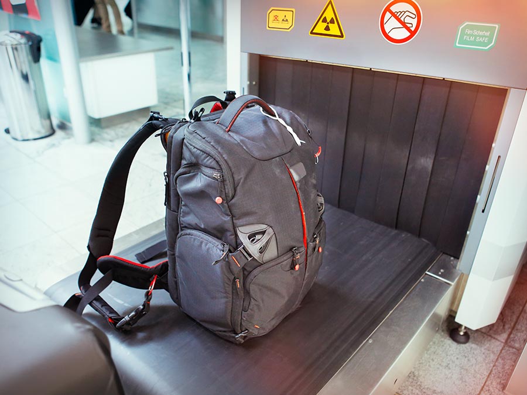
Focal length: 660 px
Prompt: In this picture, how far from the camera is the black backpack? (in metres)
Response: From the viewpoint of this photo, the black backpack is 1.07 metres away.

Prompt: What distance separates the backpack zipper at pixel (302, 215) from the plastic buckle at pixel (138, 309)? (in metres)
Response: The distance of the backpack zipper at pixel (302, 215) from the plastic buckle at pixel (138, 309) is about 0.34 metres.

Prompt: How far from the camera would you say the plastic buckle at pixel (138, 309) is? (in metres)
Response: Relative to the camera, the plastic buckle at pixel (138, 309) sits at a depth of 1.17 metres.

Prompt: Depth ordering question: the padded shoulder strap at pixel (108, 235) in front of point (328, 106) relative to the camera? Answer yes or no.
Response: Yes

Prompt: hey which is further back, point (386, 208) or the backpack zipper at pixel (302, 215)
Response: As for point (386, 208) and the backpack zipper at pixel (302, 215), the farther away is point (386, 208).

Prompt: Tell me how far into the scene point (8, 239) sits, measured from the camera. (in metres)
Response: The camera's distance to point (8, 239) comes out to 1.80 metres.

